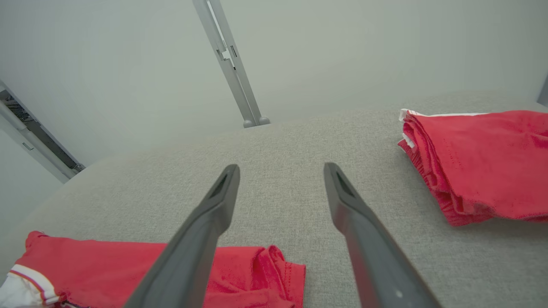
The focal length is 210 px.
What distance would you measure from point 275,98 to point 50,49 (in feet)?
2.920

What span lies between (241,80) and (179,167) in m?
0.452

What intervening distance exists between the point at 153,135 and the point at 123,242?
0.783 metres

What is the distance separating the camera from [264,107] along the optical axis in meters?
0.799

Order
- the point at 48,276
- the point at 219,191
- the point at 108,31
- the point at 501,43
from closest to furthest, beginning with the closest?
1. the point at 219,191
2. the point at 48,276
3. the point at 501,43
4. the point at 108,31

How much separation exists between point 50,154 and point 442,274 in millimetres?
1431

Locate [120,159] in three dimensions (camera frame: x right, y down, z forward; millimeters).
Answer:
(-417, 19, 566)

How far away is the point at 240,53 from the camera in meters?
0.693

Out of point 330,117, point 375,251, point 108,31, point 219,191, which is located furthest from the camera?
point 108,31

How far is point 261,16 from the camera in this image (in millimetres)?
617

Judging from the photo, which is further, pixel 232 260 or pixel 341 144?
pixel 341 144

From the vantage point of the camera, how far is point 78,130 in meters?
0.988

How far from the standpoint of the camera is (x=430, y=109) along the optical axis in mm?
343

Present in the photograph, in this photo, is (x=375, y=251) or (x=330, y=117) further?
(x=330, y=117)

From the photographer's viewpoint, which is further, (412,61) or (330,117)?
(412,61)

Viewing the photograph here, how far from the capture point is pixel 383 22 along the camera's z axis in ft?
1.896

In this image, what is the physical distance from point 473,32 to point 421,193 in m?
0.651

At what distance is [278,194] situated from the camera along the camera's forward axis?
27.2 centimetres

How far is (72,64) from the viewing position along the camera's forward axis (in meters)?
0.794

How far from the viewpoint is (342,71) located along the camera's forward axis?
2.212ft

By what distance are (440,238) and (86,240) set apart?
44.3 cm

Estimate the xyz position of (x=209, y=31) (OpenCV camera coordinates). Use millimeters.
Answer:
(-205, -388, 667)

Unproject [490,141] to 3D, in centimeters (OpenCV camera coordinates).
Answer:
(20.7, -1.1, 19.3)
